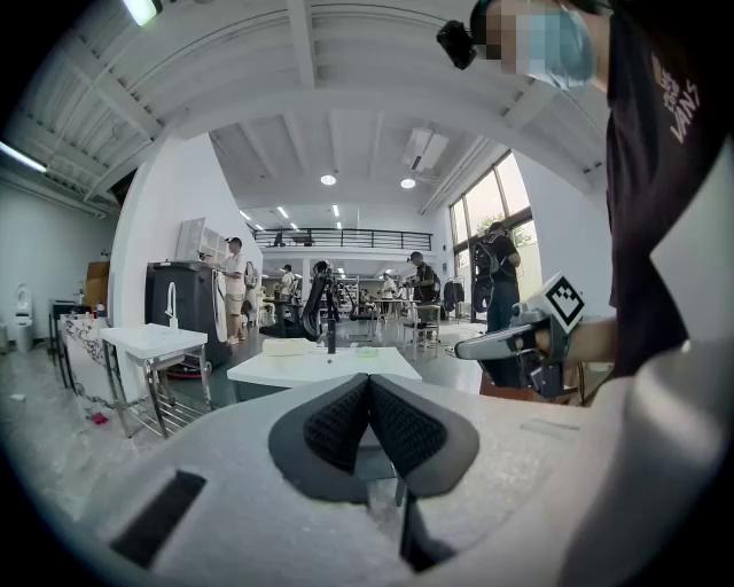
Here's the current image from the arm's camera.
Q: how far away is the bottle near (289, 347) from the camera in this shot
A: 0.79 m
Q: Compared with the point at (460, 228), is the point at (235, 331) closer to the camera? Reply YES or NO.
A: YES
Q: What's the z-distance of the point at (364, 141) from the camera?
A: 4.70 m
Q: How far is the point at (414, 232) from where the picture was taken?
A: 6.98 m
